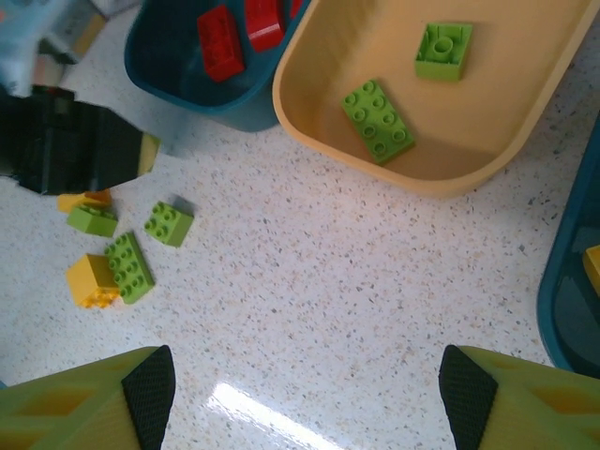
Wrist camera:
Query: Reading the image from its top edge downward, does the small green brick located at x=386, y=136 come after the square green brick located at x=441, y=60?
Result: yes
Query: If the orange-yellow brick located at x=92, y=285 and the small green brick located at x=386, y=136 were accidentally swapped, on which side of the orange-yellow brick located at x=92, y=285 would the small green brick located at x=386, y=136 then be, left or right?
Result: left
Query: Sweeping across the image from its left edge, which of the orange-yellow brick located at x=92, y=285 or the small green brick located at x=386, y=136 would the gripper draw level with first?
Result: the orange-yellow brick
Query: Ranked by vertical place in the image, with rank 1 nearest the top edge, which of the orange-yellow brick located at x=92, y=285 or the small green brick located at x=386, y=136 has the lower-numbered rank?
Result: the small green brick
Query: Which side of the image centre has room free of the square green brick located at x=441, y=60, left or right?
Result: left
